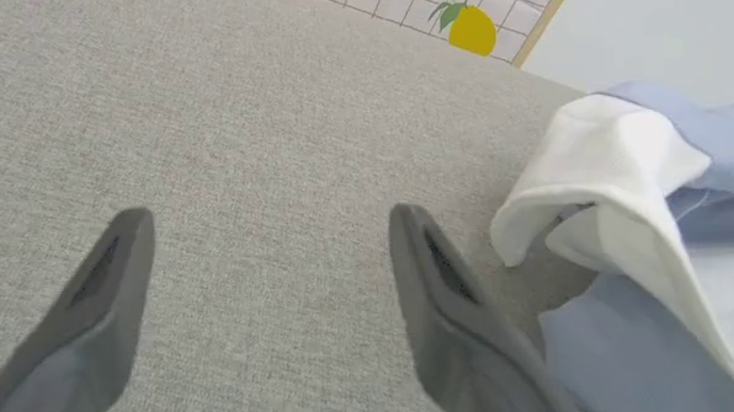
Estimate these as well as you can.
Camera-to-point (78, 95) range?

About 23.8 centimeters

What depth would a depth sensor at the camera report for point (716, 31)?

About 107.2 centimeters

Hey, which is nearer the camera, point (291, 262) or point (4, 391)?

Point (4, 391)

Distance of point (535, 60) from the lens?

About 110.7 centimeters

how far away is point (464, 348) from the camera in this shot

About 8.4 centimeters

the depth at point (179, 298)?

About 19.1 centimeters

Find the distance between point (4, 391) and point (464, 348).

About 5.9 centimeters

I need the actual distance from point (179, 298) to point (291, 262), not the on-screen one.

About 4.6 centimeters

